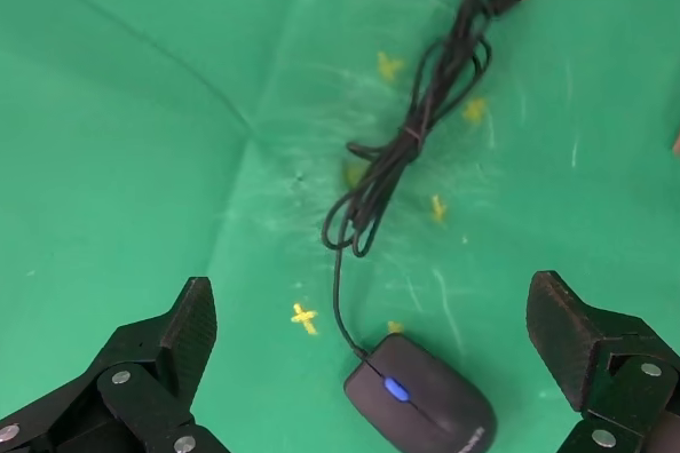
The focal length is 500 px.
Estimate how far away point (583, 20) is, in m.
0.274
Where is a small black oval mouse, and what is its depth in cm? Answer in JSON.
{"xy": [419, 403], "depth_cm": 30.0}
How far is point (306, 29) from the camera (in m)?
0.246
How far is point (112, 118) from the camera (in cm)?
23.9
